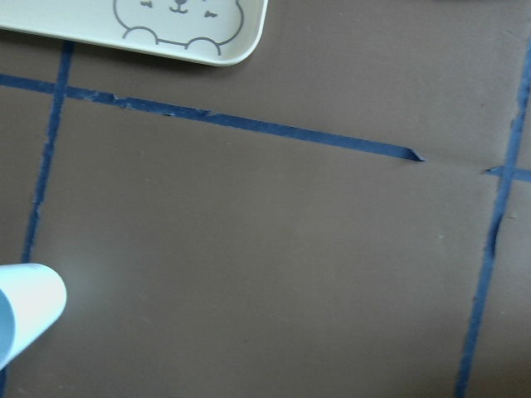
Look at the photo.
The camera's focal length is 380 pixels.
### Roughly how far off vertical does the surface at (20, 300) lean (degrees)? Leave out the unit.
8

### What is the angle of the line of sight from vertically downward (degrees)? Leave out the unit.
1

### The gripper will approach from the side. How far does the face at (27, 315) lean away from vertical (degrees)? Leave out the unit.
8

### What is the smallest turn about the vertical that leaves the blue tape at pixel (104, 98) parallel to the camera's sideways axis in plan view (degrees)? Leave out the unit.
10

